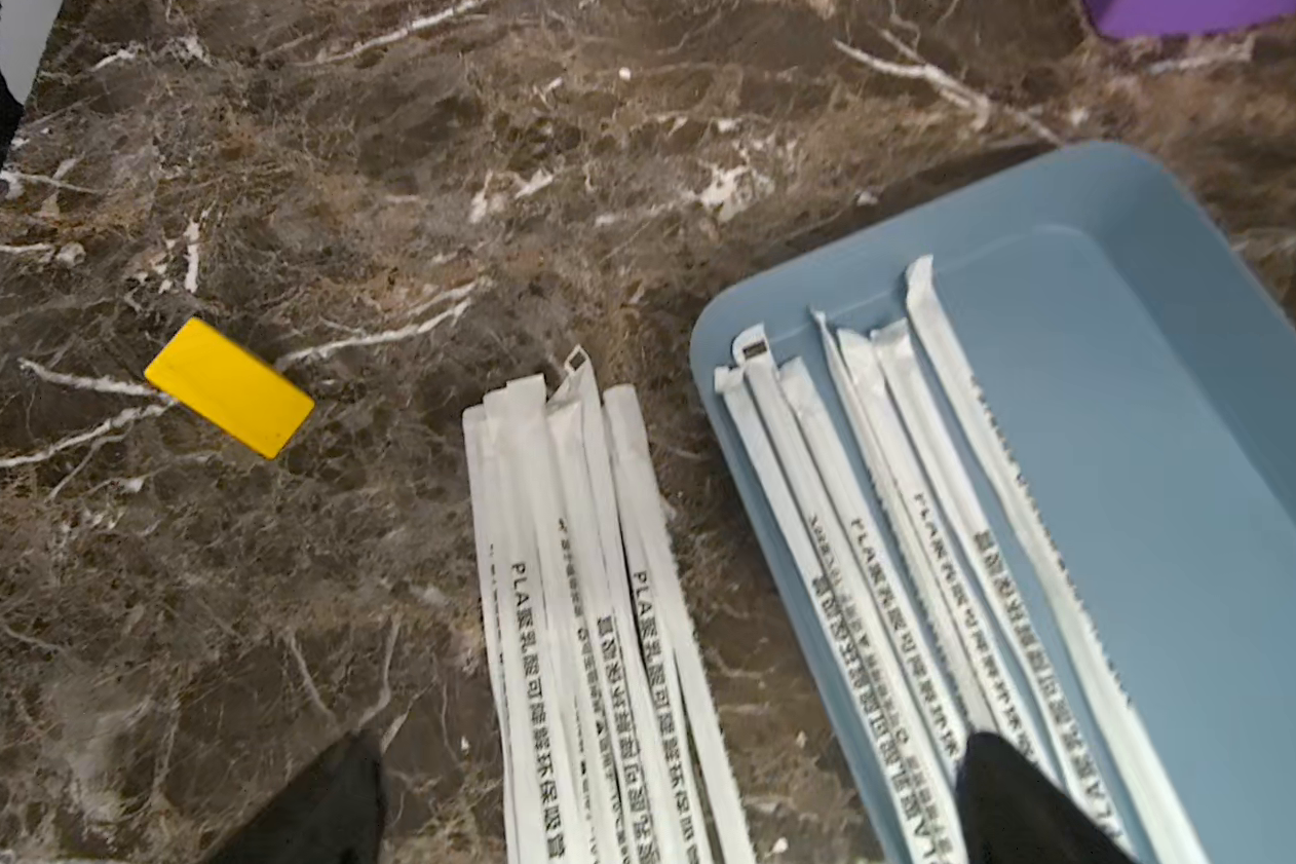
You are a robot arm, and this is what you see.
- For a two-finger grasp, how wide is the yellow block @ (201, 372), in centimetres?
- I'd put it at 3.1 centimetres.
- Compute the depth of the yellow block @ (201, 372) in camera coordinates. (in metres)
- The yellow block @ (201, 372) sits about 0.285 metres away.
